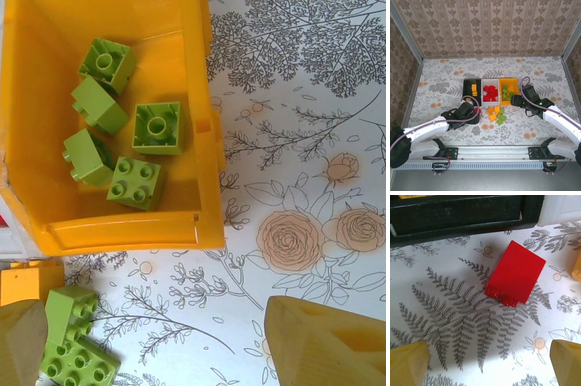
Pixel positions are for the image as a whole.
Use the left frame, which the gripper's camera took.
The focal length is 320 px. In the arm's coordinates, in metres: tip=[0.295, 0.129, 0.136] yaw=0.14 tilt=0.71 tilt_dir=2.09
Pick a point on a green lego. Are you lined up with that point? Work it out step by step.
Green lego: at (73, 338)
Going straight down, the gripper lands at: (210, 283)
Offset right in the picture ≈ -0.086 m
Offset up in the picture ≈ -0.033 m
Picture right, in the arm's axes = (cos(yaw), sin(yaw)) = (cos(0.14), sin(0.14)) = (0.990, 0.140)
Picture up, in the arm's axes = (-sin(yaw), cos(yaw)) = (-0.140, 0.990)
Move = offset right * picture right + offset up * picture up = -0.086 * (0.990, 0.140) + (-0.033) * (-0.140, 0.990) = (-0.081, -0.045) m
Target = tip + move = (0.295, 0.129) + (-0.081, -0.045) = (0.214, 0.084) m
Length of the move = sqrt((-0.081)^2 + (-0.045)^2) = 0.093 m
Lined up (within 0.02 m)? 0.093 >= 0.02, so no
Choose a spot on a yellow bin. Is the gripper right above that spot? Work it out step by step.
Yellow bin: at (133, 229)
Going straight down, the gripper lands at: (210, 283)
Offset right in the picture ≈ -0.038 m
Offset up in the picture ≈ 0.034 m
Picture right, in the arm's axes = (cos(yaw), sin(yaw)) = (cos(0.14), sin(0.14)) = (0.990, 0.140)
Picture up, in the arm's axes = (-sin(yaw), cos(yaw)) = (-0.140, 0.990)
Move = offset right * picture right + offset up * picture up = -0.038 * (0.990, 0.140) + 0.034 * (-0.140, 0.990) = (-0.042, 0.028) m
Target = tip + move = (0.295, 0.129) + (-0.042, 0.028) = (0.253, 0.157) m
Length of the move = sqrt((-0.042)^2 + 0.028^2) = 0.050 m
Lined up (within 0.02 m)? 0.050 >= 0.02, so no
